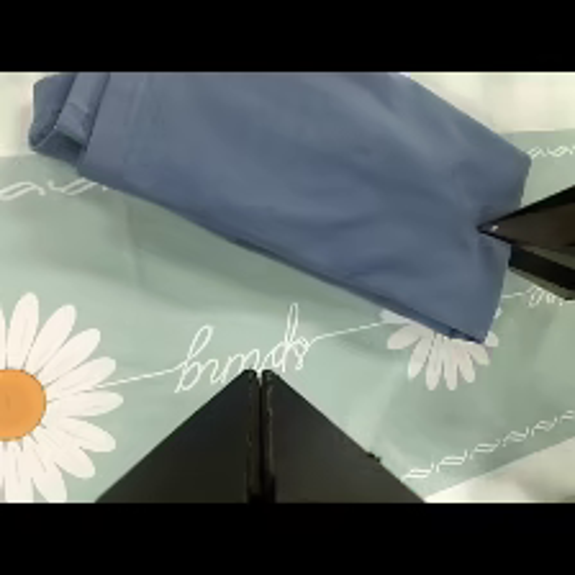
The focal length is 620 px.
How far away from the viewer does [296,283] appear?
0.408 meters

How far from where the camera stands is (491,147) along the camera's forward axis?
476mm

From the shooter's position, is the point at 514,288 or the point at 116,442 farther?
the point at 514,288

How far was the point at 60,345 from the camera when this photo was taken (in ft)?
1.106

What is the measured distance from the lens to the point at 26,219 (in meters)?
0.334

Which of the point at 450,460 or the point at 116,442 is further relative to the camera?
the point at 450,460

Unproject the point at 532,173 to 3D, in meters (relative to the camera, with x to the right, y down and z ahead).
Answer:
(0.223, -0.105, 0.520)

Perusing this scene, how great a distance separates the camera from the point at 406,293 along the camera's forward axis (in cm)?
44.3

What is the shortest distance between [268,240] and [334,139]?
0.266 feet

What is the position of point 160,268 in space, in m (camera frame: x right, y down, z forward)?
(-0.064, -0.017, 0.366)

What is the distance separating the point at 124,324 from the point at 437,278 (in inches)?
8.95

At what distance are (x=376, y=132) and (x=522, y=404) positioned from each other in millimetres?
252

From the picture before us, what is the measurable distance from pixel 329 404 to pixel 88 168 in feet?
0.700

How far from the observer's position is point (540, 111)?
1.734ft

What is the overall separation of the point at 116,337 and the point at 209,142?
0.127 m

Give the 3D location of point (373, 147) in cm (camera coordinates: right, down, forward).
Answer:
(7.1, -10.1, 41.5)

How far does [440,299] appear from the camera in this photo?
0.451 metres

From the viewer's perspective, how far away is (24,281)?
1.086ft

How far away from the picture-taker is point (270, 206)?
0.384 meters

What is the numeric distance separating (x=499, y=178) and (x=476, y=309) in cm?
10.5

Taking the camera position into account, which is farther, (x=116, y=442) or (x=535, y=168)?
(x=535, y=168)
